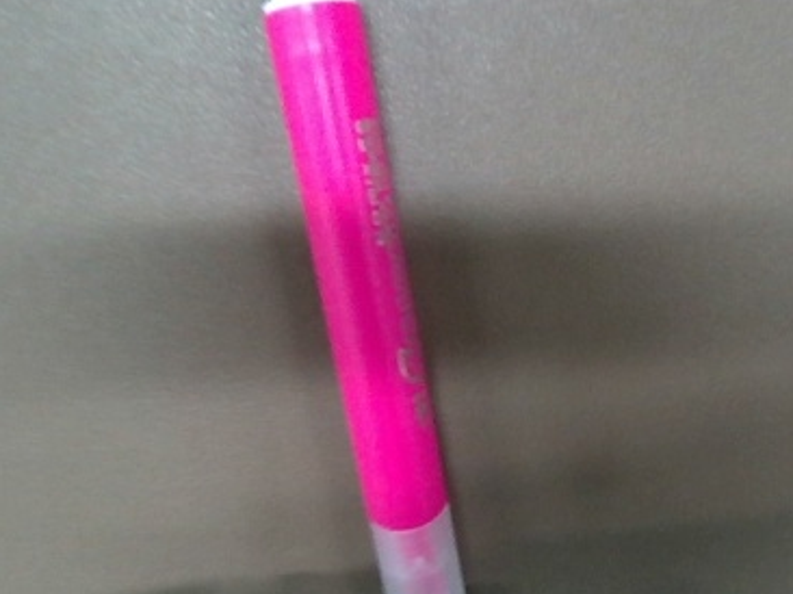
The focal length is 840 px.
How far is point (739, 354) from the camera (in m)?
0.166
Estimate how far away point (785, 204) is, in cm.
16.0
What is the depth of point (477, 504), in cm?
16.8
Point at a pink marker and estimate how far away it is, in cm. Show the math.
Pixel: (317, 35)
Endpoints: (330, 336), (415, 319)
Size in the image = √((415 − 330)² + (336 − 319)²) = 87 px
Physical size ≈ 1.5 cm
Distance from the camera = focal length × physical size / size in the image = 840 × 1.5 / 87 = 14.5 cm
